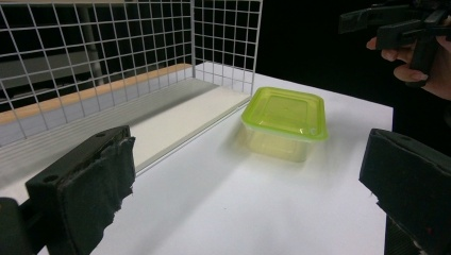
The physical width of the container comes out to eleven centimetres.
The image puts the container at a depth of thirty-four centimetres.
